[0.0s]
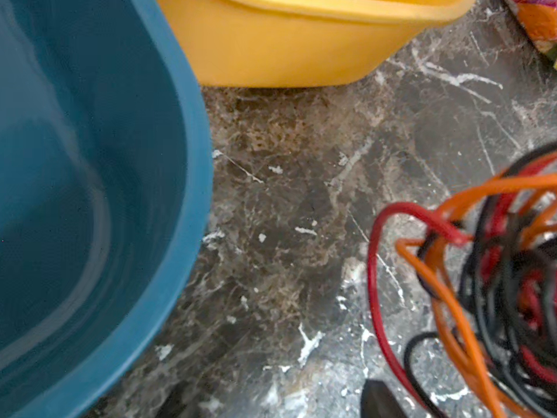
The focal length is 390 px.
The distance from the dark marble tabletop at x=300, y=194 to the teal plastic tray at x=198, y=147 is 9.4 cm.
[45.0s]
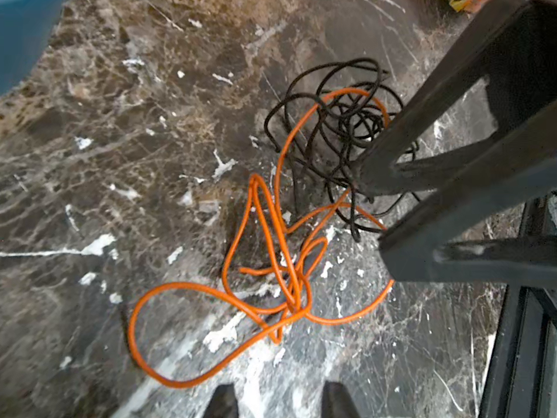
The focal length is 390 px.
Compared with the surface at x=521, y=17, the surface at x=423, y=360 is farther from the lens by 8.4 cm.
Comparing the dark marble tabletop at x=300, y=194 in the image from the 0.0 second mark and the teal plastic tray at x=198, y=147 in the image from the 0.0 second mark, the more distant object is the dark marble tabletop.
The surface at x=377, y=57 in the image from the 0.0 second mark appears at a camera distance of 16.8 cm.
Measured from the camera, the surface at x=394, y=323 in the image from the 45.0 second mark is 20.2 cm away.
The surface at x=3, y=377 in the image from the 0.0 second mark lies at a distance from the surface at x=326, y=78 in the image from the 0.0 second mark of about 14.7 cm.
